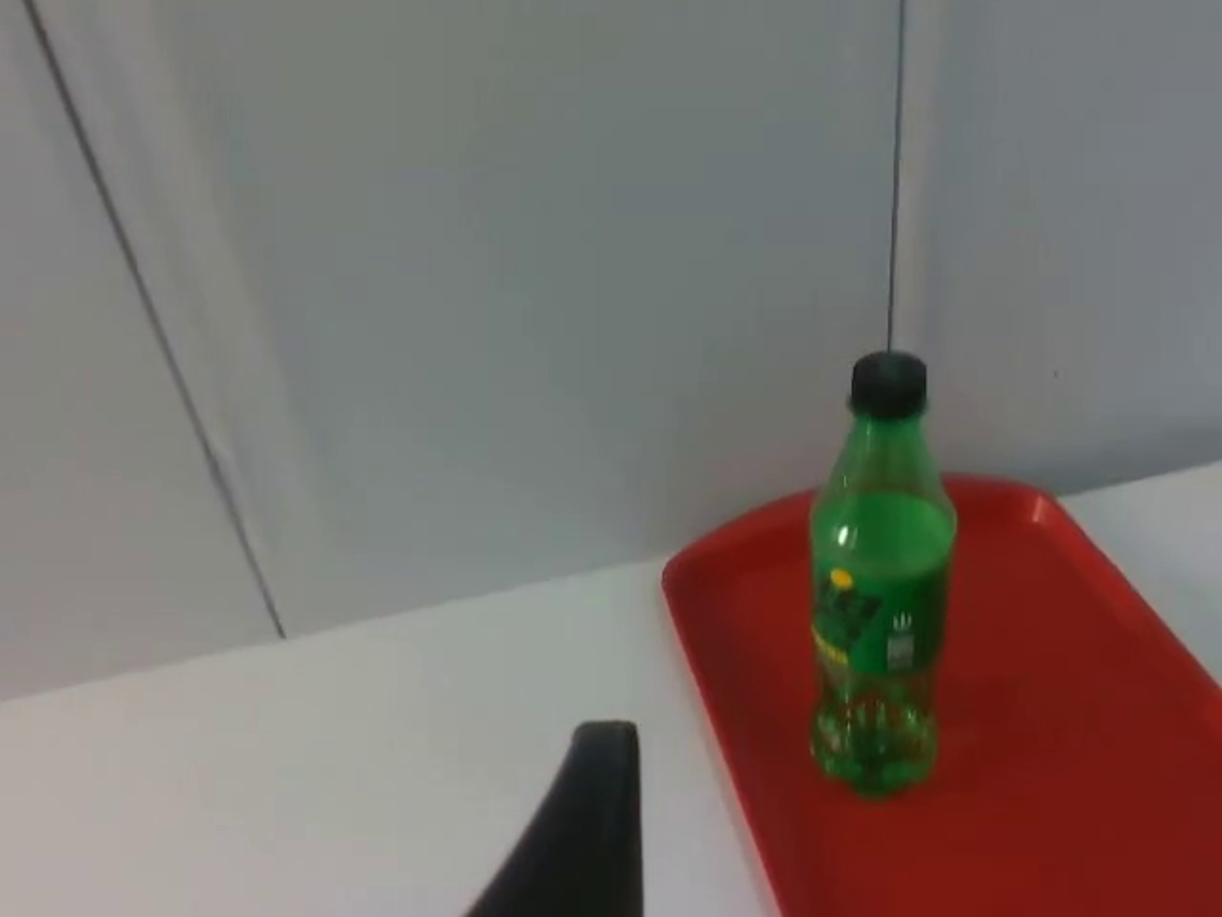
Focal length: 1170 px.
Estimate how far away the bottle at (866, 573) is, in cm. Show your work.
Physical size ≈ 5.5 cm
Endpoints: (814, 573), (948, 573)
Apparent size = 948 - 814 = 134 px
Distance from the camera = focal length * physical size / apparent size = 1170 * 5.5 / 134 = 48.0 cm
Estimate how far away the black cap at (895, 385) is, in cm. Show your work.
Physical size ≈ 2.7 cm
Endpoints: (852, 385), (925, 385)
Apparent size = 925 - 852 = 73 px
Distance from the camera = focal length * physical size / apparent size = 1170 * 2.7 / 73 = 43.3 cm
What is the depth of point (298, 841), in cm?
59.7
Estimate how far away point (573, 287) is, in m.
0.611
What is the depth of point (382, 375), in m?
0.618
